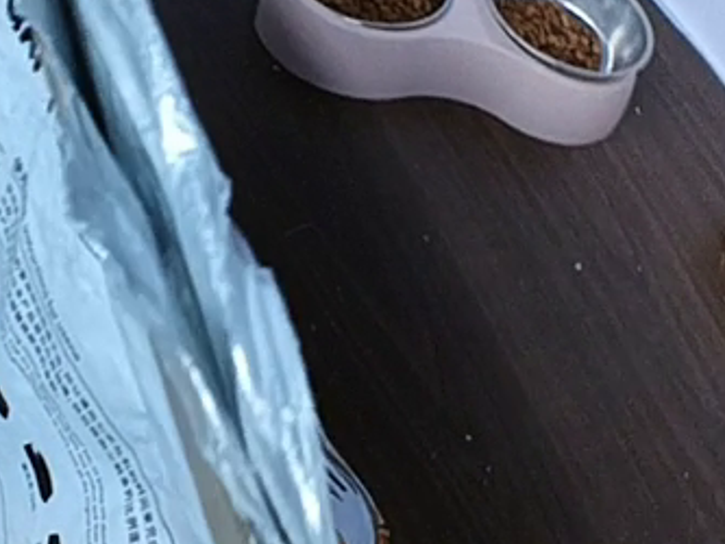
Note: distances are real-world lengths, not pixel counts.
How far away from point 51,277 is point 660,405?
42.1cm

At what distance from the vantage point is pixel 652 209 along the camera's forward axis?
21.39 inches

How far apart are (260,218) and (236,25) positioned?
16.5 cm

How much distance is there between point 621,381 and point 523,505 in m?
0.113

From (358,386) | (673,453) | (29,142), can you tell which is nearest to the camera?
(29,142)

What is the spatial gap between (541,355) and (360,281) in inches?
4.92

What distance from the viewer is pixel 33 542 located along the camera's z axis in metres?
0.175

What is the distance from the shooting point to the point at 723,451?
0.468 meters

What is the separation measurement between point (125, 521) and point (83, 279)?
2.17 inches

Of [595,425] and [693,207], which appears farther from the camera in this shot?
[693,207]

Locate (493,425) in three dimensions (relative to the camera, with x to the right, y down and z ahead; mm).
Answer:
(79, 90, 431)

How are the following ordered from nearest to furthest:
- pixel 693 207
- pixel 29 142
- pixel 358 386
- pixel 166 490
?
pixel 166 490 → pixel 29 142 → pixel 358 386 → pixel 693 207

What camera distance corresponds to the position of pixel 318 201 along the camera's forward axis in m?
0.467

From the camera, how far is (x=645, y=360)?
48.2 cm

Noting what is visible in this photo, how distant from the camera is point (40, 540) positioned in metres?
0.171

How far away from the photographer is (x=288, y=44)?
1.637 ft

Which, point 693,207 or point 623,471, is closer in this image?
point 623,471

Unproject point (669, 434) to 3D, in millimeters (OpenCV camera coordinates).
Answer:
(208, 106, 462)

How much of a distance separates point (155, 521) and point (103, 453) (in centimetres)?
2.2

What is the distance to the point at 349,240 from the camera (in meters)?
0.460

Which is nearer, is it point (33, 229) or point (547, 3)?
point (33, 229)

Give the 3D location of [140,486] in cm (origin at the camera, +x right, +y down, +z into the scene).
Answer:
(-4.7, 4.7, 15.1)

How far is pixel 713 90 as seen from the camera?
63.8 centimetres
